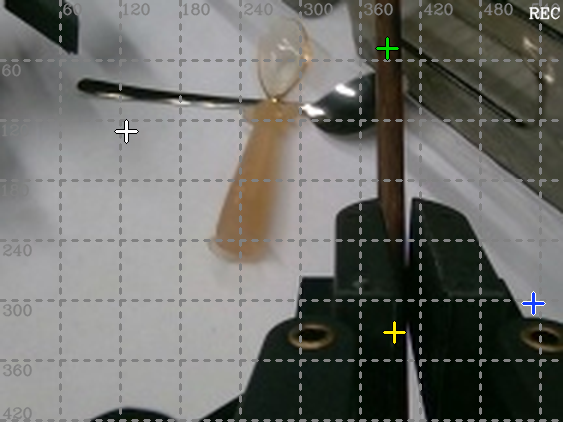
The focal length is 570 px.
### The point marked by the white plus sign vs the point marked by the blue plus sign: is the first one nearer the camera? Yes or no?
no

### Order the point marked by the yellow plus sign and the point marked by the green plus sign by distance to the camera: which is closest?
the point marked by the yellow plus sign

